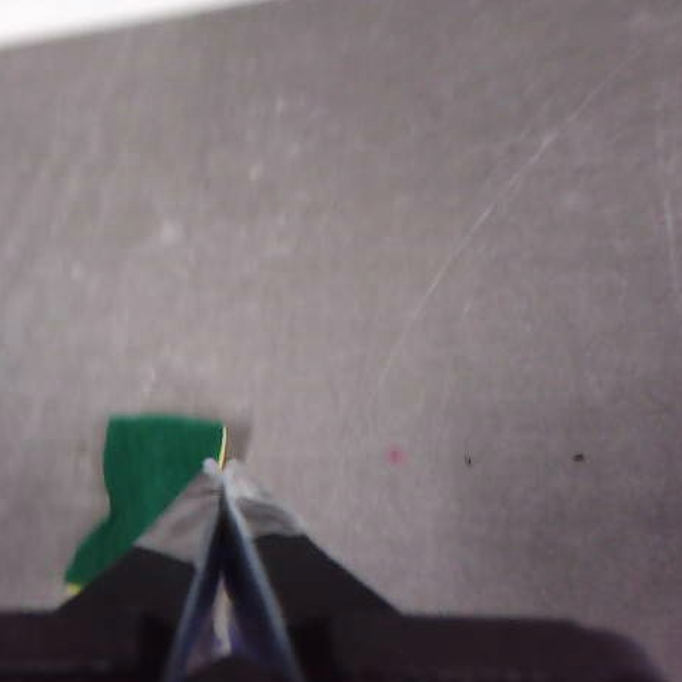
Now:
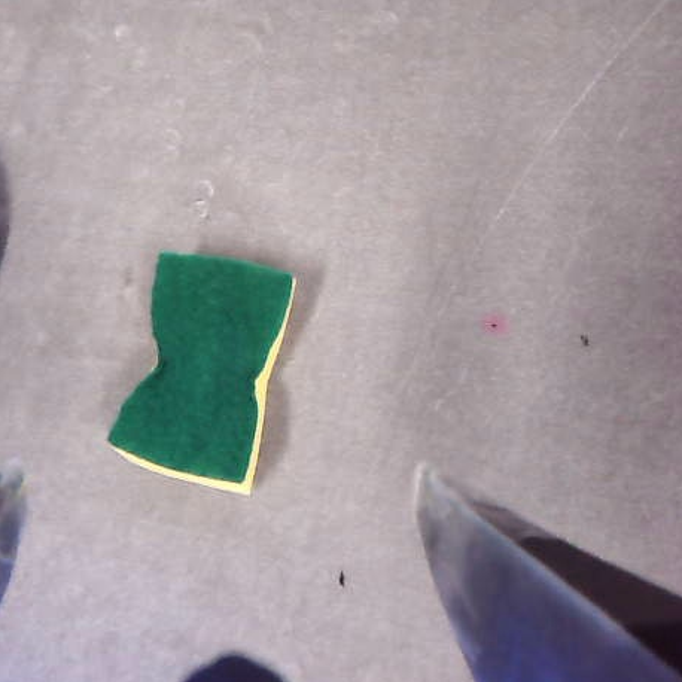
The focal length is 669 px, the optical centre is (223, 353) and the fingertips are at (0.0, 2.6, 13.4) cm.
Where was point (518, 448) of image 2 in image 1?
[430, 556]
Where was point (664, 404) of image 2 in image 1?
[542, 503]
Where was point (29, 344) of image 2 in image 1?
out of view
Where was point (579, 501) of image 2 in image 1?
[489, 594]
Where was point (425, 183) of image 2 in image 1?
[324, 356]
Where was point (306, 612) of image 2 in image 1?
out of view
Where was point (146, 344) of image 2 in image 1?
[99, 501]
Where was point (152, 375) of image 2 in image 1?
[105, 522]
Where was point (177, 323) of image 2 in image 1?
[127, 474]
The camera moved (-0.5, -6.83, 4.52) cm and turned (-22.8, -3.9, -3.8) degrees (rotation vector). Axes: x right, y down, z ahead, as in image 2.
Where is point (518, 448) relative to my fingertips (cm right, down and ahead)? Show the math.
Same point in image 1: (430, 556)
Lens distortion: small
Corrected for the turn = (430, 556) rotated by (22.8, 3.9, 3.8) degrees = (467, 300)
Disparity in y = 300 - 448 = -148 px
Pixels from centre = 300 - 353 = -53 px
Depth = (focal length · move down - pixels from centre · move ahead) / disparity = (669 · (-6.83) - (-53) · 4.52) / (-148) = (-4569.27 - (-239.56)) / (-148) = -4329.71 / (-148) = 29.3 cm
Right of the camera = (x - centre x) · depth / focal length = (518 - 223) · 29.3 / 669 = 12.9 cm
Down from the camera = (y - centre y) · depth / focal length = (448 - 353) · 29.3 / 669 = 4.2 cm
Offset = (right, down, depth) - fingertips = (12.9, 4.2, 29.3) - (0.0, 2.6, 13.4) = (12.9, 1.6, 15.9) cm
If I closed now, would that point be between the fingertips? no
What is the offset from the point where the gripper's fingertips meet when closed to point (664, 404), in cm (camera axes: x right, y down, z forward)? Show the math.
Same point in image 1: (542, 503)
Lens distortion: small
Corrected for the turn = (542, 503) rotated by (22.8, 3.9, 3.8) degrees = (593, 257)
Disparity in y = 257 - 404 = -147 px
Pixels from centre = 257 - 353 = -96 px
Depth = (focal length · move down - pixels from centre · move ahead) / disparity = (669 · (-6.83) - (-96) · 4.52) / (-147) = (-4569.27 - (-433.92)) / (-147) = -4135.35 / (-147) = 28.1 cm
Right of the camera ≈ 18.3 cm
Down from the camera ≈ 2.1 cm
Offset = (right, down, depth) - fingertips = (18.3, 2.1, 28.1) - (0.0, 2.6, 13.4) = (18.3, -0.5, 14.7) cm
If I closed now, would that point be between the fingertips? no
